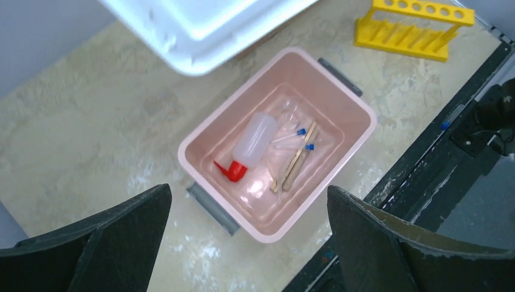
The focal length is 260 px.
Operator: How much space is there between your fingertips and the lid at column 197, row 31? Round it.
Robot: 20 cm
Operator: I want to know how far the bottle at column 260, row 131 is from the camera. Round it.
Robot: 53 cm
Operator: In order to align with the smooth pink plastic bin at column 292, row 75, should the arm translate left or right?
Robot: Right
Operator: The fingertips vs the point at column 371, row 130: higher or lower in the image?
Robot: Lower
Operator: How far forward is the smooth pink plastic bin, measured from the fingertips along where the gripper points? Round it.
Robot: 38 cm
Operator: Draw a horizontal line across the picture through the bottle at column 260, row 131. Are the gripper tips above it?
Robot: No
